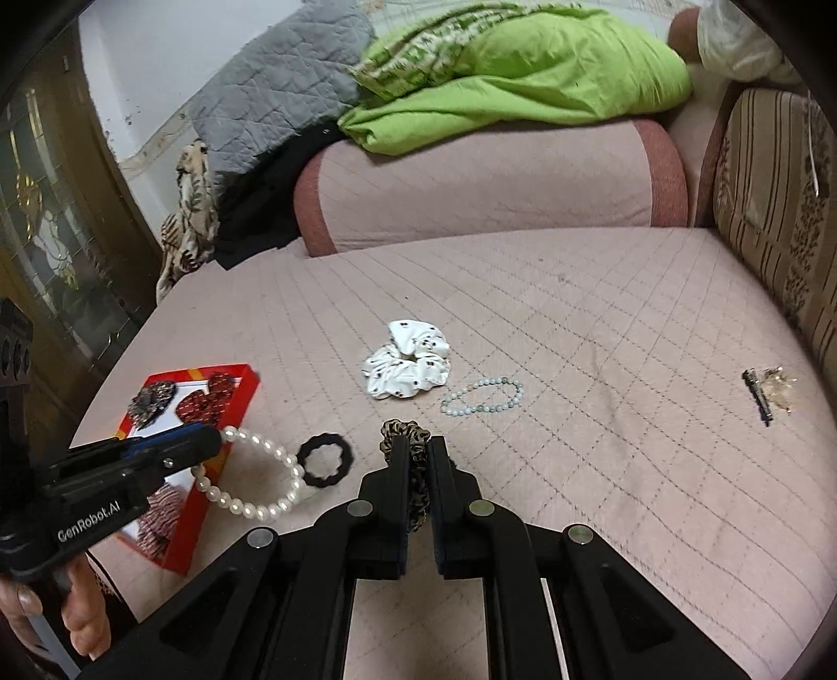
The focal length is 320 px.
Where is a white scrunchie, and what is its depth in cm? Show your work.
Position in the image: (391, 369)
Edge pixels: (367, 359), (446, 357)
Size in pixels = sqrt((446 - 367)^2 + (359 - 357)^2) = 79 px
Actual size: about 7.9 cm
Depth = focal length * actual size / size in pixels = 320 * 7.9 / 79 = 32.0 cm
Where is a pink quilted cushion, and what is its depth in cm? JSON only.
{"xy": [501, 178], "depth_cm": 46.0}
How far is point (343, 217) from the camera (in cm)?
57.3
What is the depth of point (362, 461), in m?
0.269
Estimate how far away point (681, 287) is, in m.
0.299
